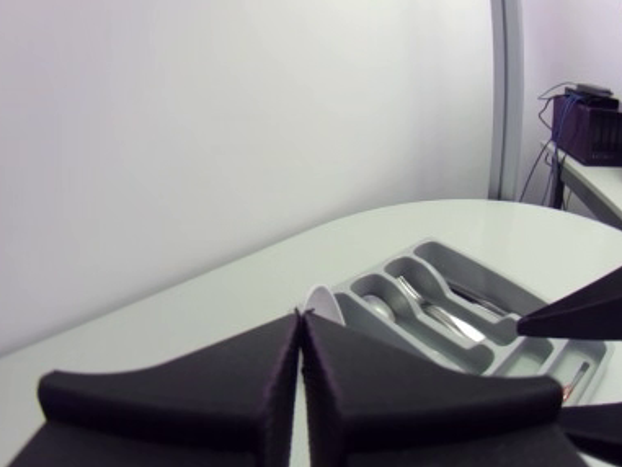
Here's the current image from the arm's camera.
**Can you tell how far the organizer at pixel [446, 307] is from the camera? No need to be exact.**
Looking through the camera, the organizer at pixel [446, 307] is about 0.51m away.

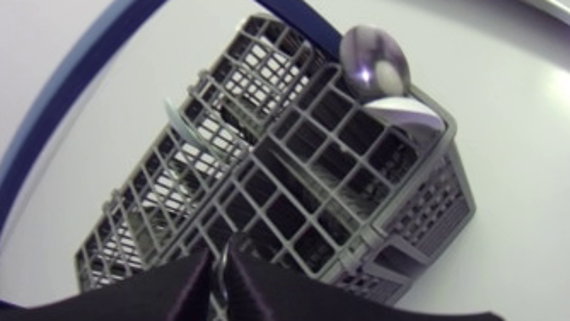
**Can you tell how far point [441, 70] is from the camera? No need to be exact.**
Looking through the camera, point [441, 70] is about 0.27m away.

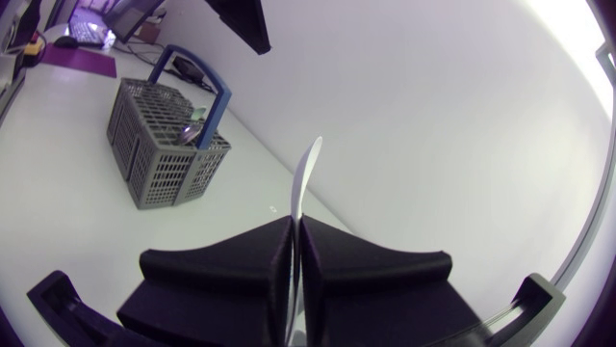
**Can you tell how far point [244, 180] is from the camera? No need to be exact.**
Looking through the camera, point [244, 180] is about 0.55m away.

